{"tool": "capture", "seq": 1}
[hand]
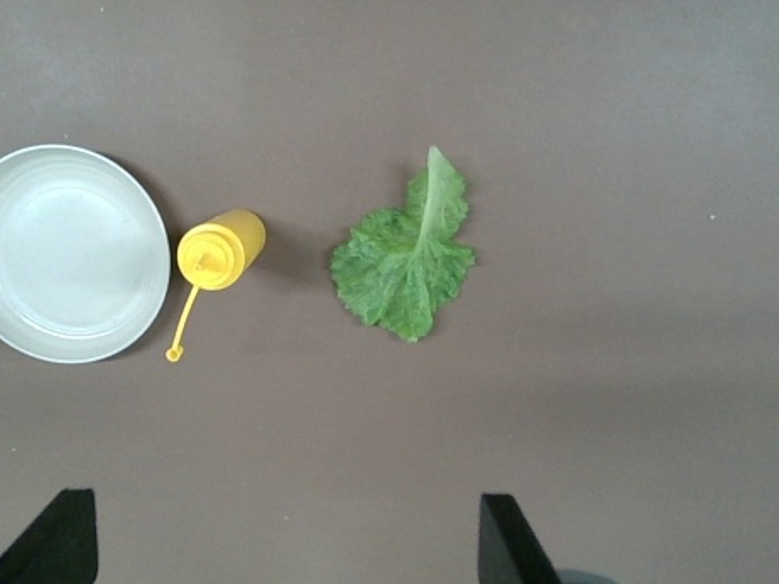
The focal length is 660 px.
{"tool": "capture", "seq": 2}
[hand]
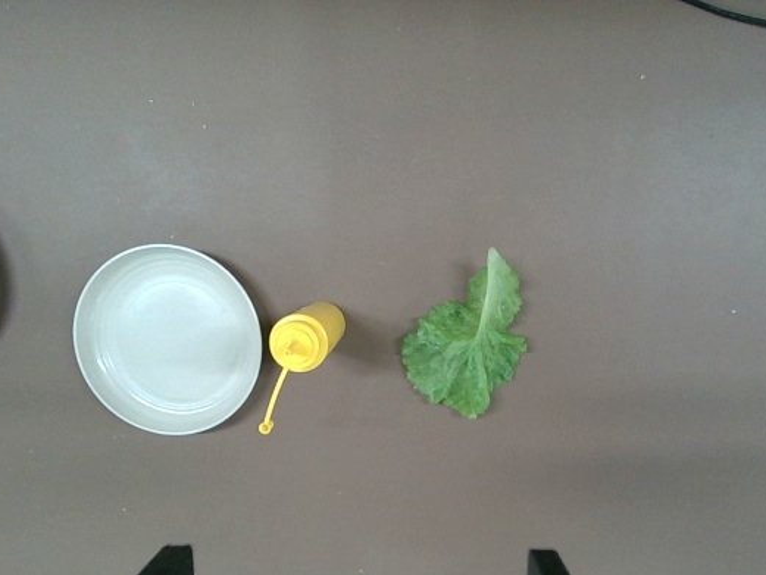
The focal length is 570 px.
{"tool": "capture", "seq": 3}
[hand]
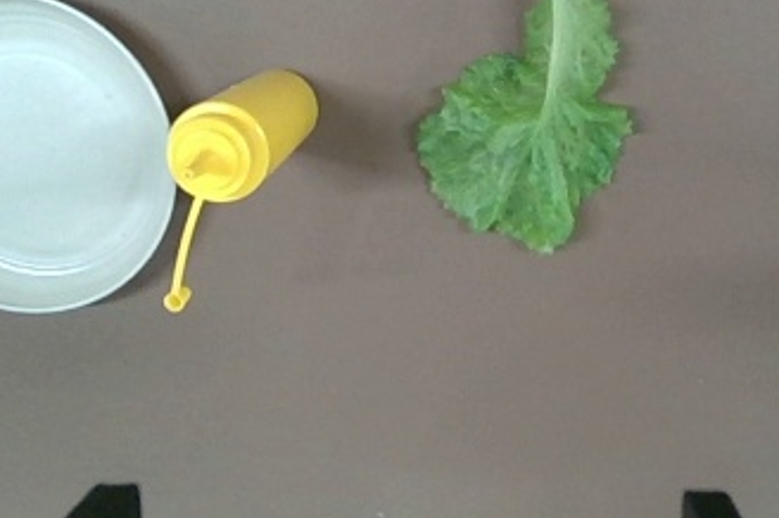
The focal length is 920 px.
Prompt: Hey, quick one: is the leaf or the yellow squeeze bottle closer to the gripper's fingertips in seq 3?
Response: the yellow squeeze bottle

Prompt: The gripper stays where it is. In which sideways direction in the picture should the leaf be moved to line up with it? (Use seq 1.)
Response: left

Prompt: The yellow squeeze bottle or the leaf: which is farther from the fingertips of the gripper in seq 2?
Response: the leaf

